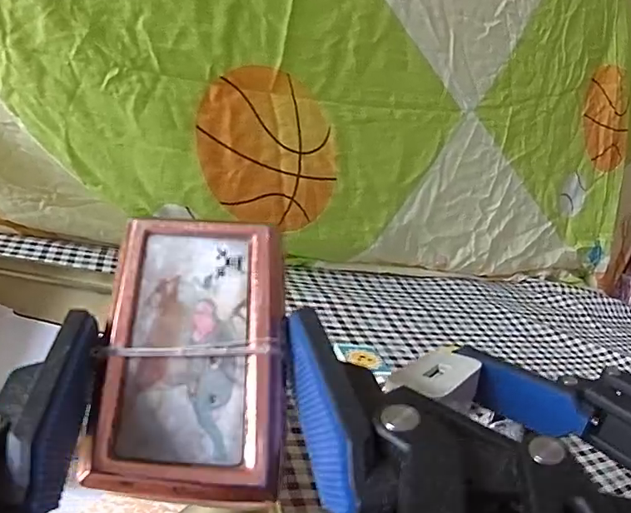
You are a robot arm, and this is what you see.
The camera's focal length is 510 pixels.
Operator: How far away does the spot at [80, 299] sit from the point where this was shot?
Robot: about 12.6 inches
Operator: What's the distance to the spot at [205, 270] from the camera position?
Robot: about 4.8 inches
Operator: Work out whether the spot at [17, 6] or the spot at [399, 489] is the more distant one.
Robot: the spot at [17, 6]
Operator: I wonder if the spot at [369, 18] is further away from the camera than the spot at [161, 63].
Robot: yes
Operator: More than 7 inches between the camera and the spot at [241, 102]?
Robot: yes
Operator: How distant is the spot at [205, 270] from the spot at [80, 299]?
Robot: about 9.4 inches
